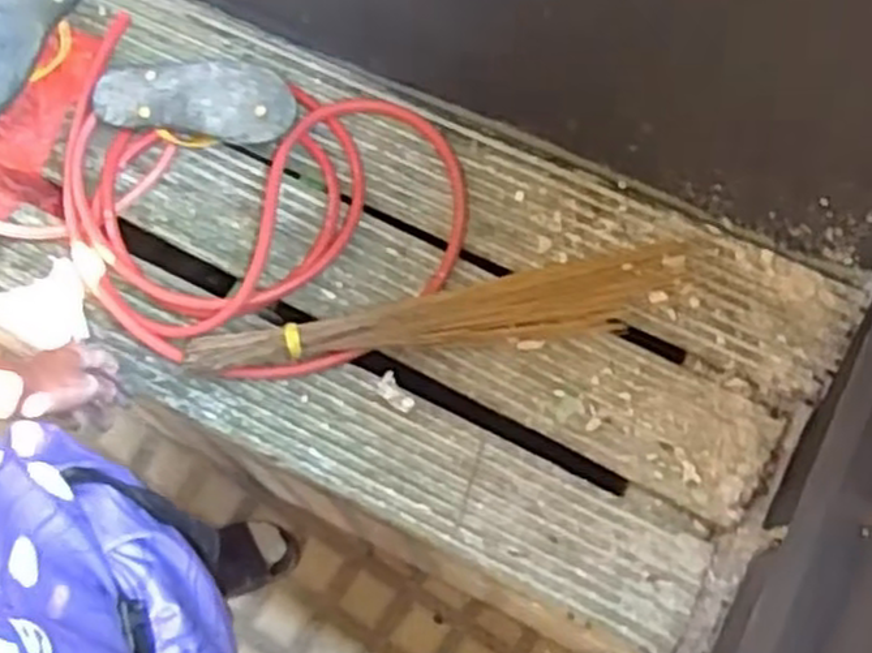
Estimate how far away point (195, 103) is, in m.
1.087
